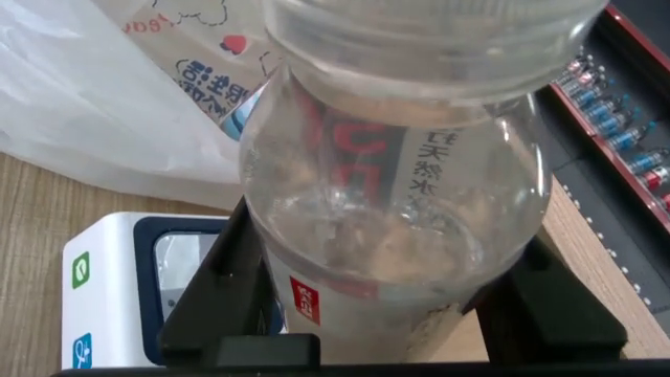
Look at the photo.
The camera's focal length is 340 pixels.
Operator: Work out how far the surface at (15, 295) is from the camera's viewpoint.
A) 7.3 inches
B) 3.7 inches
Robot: A) 7.3 inches
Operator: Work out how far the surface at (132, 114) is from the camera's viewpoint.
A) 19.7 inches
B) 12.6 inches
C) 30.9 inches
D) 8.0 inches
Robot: D) 8.0 inches
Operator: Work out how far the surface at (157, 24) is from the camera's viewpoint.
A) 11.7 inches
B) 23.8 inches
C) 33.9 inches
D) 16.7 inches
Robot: A) 11.7 inches
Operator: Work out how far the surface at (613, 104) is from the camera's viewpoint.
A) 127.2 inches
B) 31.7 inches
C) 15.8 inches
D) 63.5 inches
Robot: D) 63.5 inches
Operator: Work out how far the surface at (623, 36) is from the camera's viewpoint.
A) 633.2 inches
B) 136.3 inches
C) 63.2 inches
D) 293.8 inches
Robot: C) 63.2 inches
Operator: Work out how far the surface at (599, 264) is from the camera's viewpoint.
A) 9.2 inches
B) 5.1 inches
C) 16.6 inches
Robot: A) 9.2 inches
